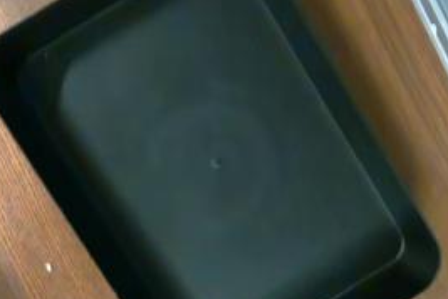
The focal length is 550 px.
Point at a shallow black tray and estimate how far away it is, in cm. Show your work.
Position in the image: (168, 96)
Opposite edges: (83, 241), (339, 84)
Size in pixels = sqrt((339 - 83)^2 + (241 - 84)^2) = 300 px
True size ≈ 19.6 cm
Depth = focal length * true size / size in pixels = 550 * 19.6 / 300 = 35.9 cm
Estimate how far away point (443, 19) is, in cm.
37.1
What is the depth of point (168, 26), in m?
0.362
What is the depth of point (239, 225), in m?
0.373
